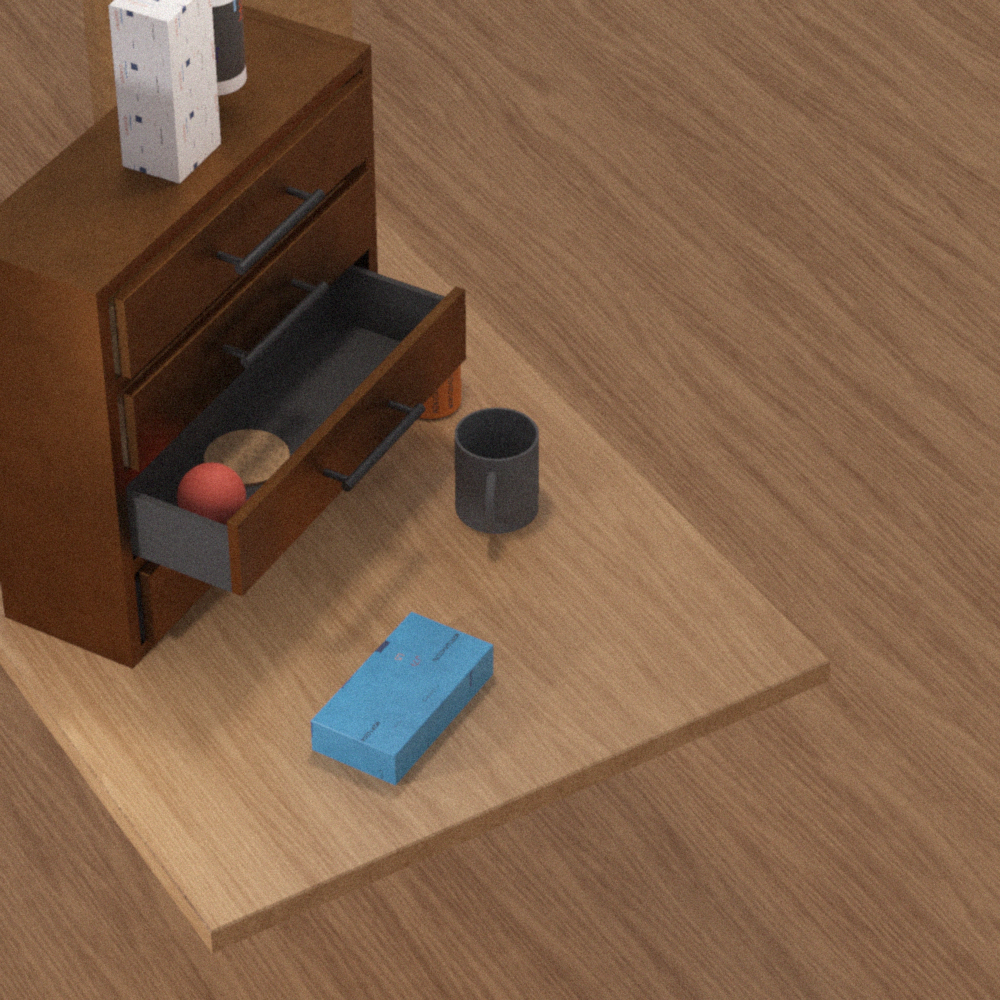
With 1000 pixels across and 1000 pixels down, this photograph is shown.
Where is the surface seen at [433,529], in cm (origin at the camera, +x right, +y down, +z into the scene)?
(-6.9, 3.1, 345.7)

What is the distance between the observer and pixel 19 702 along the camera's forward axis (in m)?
4.226

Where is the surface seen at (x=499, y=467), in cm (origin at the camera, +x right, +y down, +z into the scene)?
(-0.1, -3.3, 339.5)

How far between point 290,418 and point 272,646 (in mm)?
239

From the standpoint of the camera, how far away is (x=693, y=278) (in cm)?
491.5

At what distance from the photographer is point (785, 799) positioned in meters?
4.092

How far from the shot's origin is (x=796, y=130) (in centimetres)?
521.2

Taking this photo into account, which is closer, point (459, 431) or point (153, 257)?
point (153, 257)

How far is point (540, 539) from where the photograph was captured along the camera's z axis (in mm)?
3445

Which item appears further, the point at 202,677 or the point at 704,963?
the point at 704,963

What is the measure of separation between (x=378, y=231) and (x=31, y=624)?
0.755 m

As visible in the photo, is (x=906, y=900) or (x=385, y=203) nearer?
(x=906, y=900)

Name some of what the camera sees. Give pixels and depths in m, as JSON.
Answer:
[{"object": "coaster", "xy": [249, 454], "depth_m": 3.339}, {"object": "box", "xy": [402, 698], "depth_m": 3.205}]

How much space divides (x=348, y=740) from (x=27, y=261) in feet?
1.787

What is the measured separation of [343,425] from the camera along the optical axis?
3.258m

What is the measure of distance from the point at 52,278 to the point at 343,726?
51.2 centimetres

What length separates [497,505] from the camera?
342.7cm

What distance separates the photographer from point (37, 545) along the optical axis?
3.258 m
